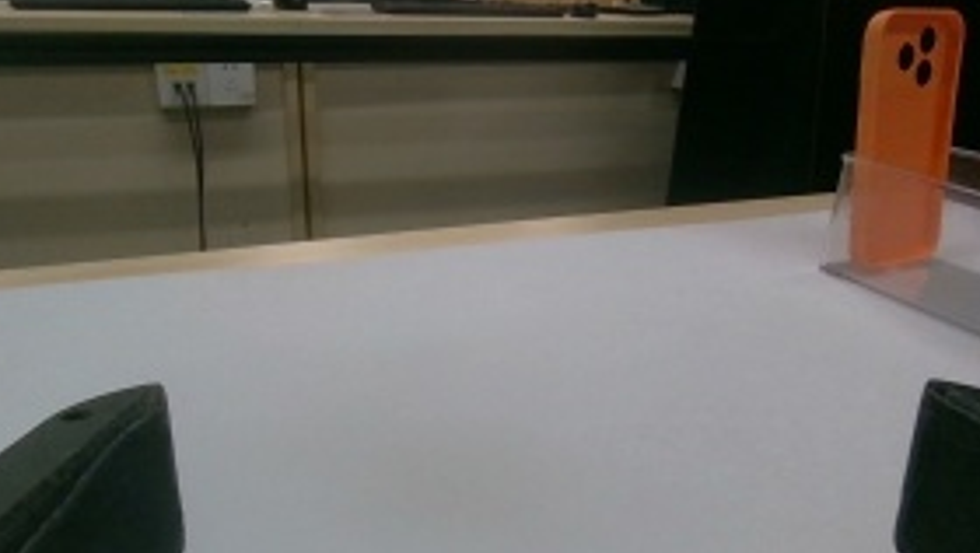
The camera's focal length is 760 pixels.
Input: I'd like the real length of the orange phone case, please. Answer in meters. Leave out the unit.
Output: 0.154
